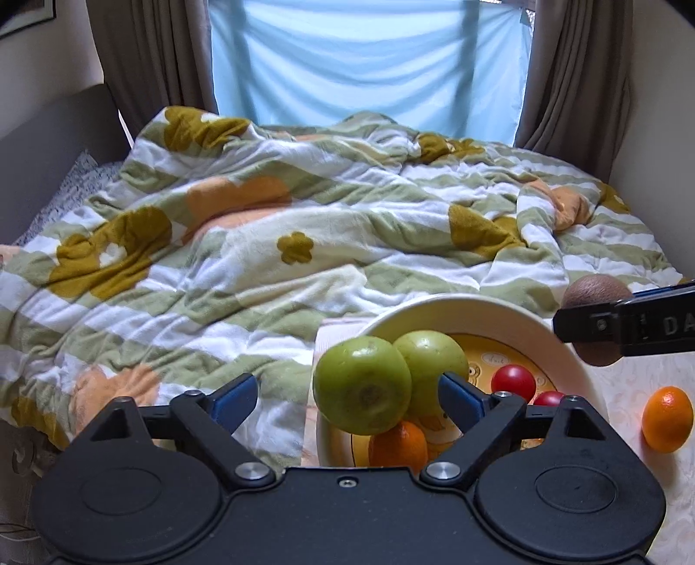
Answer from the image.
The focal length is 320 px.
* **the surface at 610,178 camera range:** 96.5 centimetres
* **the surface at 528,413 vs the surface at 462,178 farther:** the surface at 462,178
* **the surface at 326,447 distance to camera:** 16.1 centimetres
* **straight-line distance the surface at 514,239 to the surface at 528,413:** 56.5 centimetres
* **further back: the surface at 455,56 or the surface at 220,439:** the surface at 455,56
